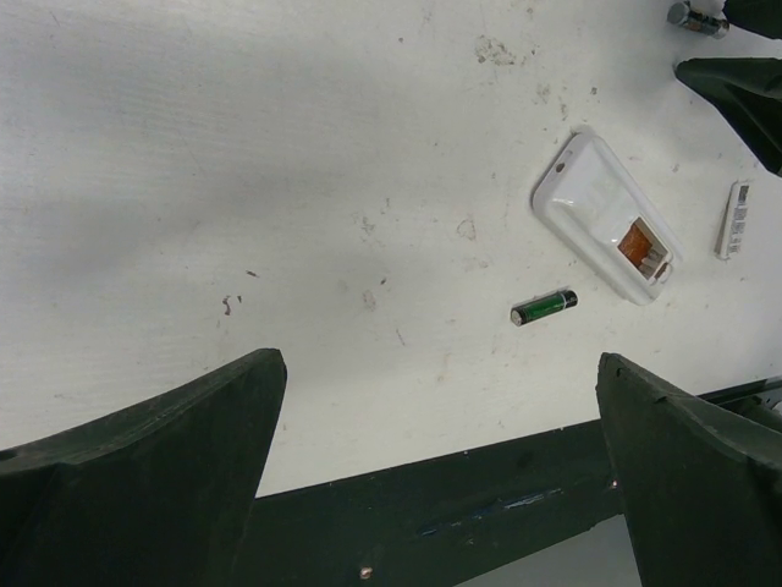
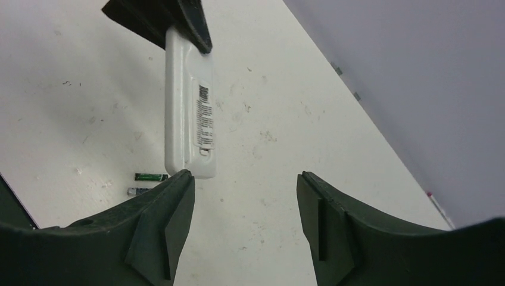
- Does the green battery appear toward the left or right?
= left
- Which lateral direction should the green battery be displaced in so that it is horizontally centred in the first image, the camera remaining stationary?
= left
